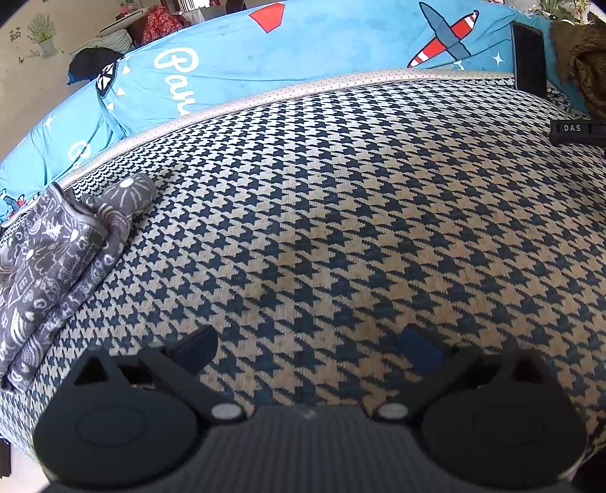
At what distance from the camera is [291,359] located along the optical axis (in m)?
0.16

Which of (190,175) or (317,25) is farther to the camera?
(317,25)

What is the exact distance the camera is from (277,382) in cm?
15.1

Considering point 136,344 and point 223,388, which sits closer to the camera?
point 223,388

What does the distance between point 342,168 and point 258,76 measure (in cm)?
28.1

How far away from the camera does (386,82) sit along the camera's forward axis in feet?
1.23

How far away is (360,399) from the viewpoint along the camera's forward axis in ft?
0.45

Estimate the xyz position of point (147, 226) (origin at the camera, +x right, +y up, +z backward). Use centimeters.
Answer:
(-17.9, 3.9, -27.3)

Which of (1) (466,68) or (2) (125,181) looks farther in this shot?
(1) (466,68)

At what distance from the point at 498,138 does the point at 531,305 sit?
21.0 centimetres

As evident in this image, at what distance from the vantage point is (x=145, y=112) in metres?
0.40

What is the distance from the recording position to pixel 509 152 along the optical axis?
22.8 centimetres

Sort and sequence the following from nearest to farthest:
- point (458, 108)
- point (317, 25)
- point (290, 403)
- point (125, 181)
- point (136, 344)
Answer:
1. point (290, 403)
2. point (136, 344)
3. point (125, 181)
4. point (458, 108)
5. point (317, 25)

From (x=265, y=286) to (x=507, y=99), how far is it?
0.44 metres

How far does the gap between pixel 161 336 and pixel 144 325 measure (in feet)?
0.08

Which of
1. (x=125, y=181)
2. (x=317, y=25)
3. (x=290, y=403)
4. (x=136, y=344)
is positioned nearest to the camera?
(x=290, y=403)

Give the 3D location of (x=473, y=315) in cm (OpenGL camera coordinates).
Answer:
(9.9, -3.2, -14.9)

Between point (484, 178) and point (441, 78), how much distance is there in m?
0.29

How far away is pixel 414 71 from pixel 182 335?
49.7 centimetres

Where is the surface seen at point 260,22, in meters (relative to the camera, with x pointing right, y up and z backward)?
(-0.081, 0.392, -0.333)

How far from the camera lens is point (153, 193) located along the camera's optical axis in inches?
11.05

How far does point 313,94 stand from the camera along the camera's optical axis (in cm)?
39.2

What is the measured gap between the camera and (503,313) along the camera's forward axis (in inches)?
5.65
